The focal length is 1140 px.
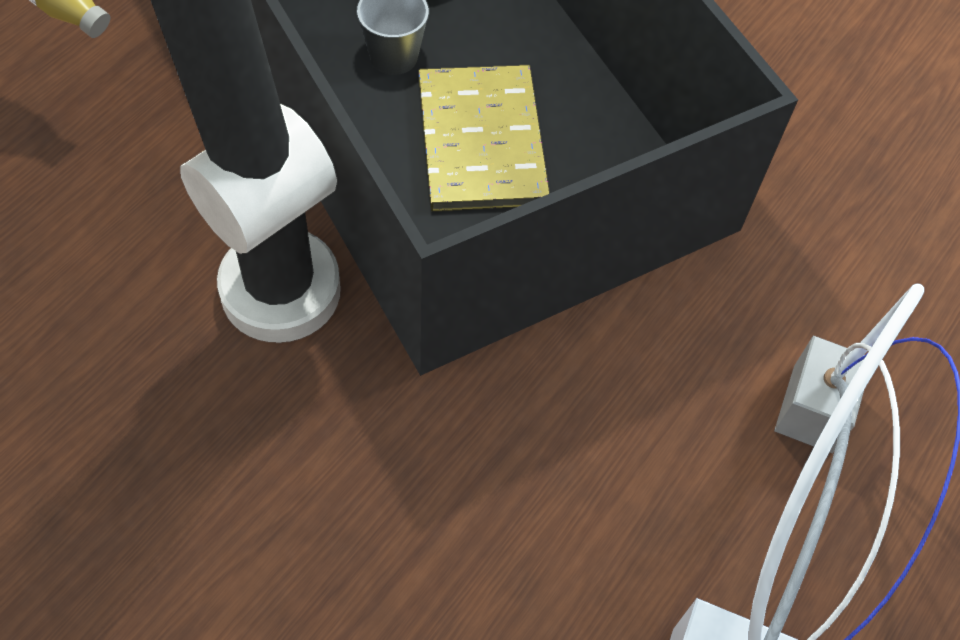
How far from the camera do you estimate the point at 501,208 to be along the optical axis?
1.27 metres

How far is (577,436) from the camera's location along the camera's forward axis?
1.14m

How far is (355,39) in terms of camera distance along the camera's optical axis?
54.43 inches

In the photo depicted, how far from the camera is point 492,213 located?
1266 millimetres

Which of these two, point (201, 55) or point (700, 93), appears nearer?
point (201, 55)

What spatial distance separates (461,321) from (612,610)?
0.31 metres

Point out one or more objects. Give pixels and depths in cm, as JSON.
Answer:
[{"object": "cup", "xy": [393, 21], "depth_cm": 136.2}]

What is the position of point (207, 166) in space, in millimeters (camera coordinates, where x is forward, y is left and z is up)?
(980, 233, 131)

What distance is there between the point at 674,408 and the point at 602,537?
15.9cm

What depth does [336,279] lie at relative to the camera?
1178 mm

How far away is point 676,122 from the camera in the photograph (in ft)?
4.22

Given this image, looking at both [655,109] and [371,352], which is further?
[655,109]

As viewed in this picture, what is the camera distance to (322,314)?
1.17 m

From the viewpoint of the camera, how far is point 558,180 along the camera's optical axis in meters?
1.29

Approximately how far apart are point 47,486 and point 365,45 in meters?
0.63

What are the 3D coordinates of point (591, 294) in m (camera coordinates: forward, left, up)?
(1.213, -0.118, 0.027)

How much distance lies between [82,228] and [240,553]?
0.41m
